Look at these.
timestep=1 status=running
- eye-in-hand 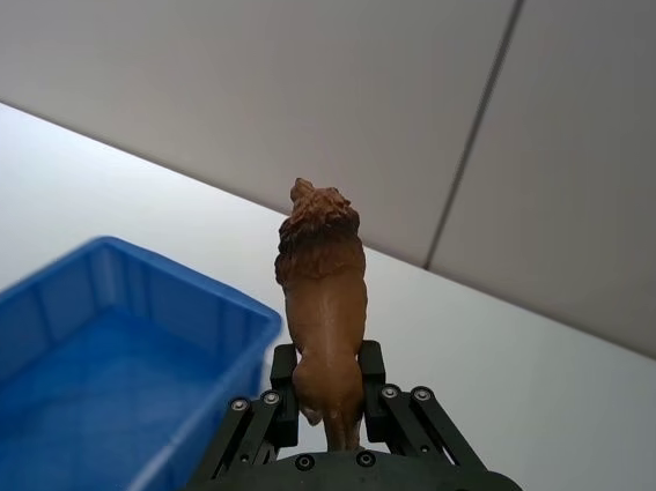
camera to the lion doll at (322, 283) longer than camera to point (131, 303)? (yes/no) No
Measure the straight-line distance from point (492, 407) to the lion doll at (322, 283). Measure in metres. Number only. 0.289
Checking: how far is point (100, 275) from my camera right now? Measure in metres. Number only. 0.377
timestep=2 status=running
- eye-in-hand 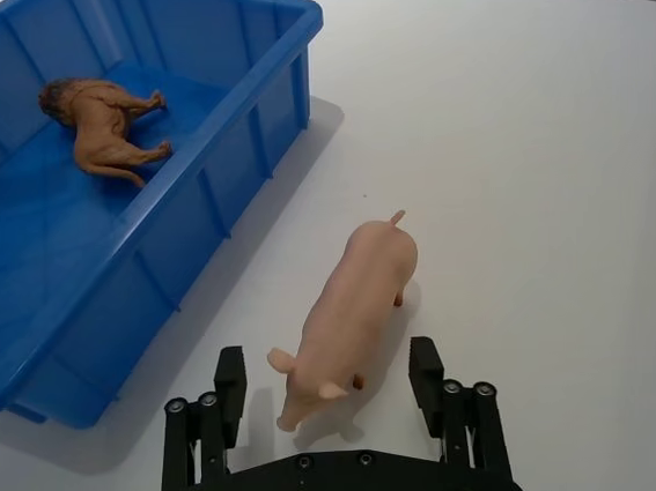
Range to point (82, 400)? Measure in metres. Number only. 0.175
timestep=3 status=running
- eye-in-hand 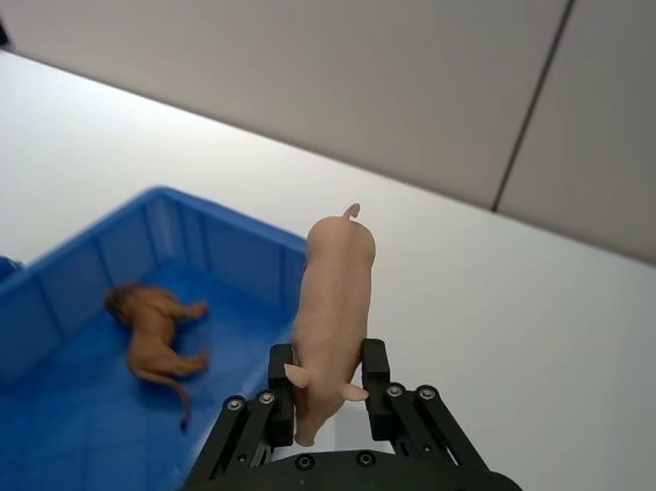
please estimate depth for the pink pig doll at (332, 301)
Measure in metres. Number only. 0.170
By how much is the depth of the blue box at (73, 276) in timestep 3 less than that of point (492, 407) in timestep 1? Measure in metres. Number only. 0.074
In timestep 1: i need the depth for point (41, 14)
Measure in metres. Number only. 0.608
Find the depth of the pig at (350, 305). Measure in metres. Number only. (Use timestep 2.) 0.168
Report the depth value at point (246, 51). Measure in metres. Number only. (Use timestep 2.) 0.282
